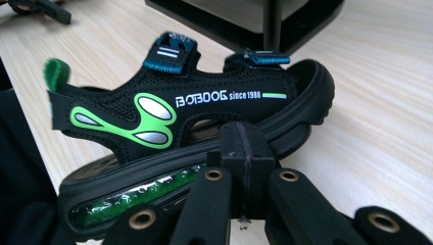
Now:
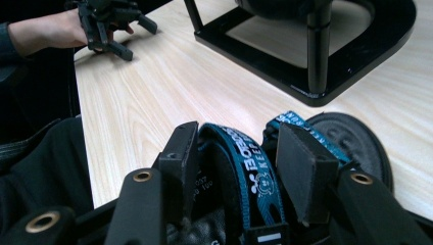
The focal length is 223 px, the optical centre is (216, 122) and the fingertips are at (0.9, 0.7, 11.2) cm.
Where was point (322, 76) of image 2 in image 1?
[276, 38]
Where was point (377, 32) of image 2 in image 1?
[317, 3]
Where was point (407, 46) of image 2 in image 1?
[341, 17]
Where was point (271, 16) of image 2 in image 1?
out of view
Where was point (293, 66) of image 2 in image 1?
[249, 32]
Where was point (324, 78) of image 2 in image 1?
[277, 40]
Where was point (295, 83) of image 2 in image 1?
[251, 46]
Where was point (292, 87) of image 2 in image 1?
[248, 49]
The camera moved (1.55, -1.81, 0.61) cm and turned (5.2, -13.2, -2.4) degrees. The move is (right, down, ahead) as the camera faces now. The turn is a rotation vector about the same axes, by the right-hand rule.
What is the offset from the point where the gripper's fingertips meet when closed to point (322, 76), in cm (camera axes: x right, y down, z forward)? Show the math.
Match in image 1: (276, 38)
Lens distortion: small
With the camera's turn undone = (276, 38) rotated by (-5.2, 13.2, 2.4) degrees = (336, 57)
Shift in y = 57 - 76 = -19 px
Pixels from centre = 57 - 122 = -65 px
Depth = (focal length × move down - pixels from centre × move ahead) / shift = (223 × (-1.81) - (-65) × 0.61) / (-19) = (-403.63 - (-39.65)) / (-19) = -363.98 / (-19) = 19.2 cm
Right of the camera = (x - centre x) × depth / focal length = (322 - 216) × 19.2 / 223 = 9.1 cm
Down from the camera = (y - centre y) × depth / focal length = (76 - 122) × 19.2 / 223 = -4.0 cm
From the fingertips = (right, down, depth) - fingertips = (9.1, -4.0, 19.2) - (0.9, 0.7, 11.2) = (8.2, -4.7, 8.0) cm
Would the fingertips close on that exact spot? no
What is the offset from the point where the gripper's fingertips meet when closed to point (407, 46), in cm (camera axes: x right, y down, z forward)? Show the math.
Match in image 1: (341, 17)
Lens distortion: small, but the shift is too small to rely on once the turn is undone
Depth ≈ 23.0 cm
Right of the camera ≈ 20.0 cm
Down from the camera ≈ -7.9 cm
From the fingertips = (right, down, depth) - fingertips = (20.0, -7.9, 23.0) - (0.9, 0.7, 11.2) = (19.1, -8.6, 11.8) cm
Would the fingertips close on that exact spot? no
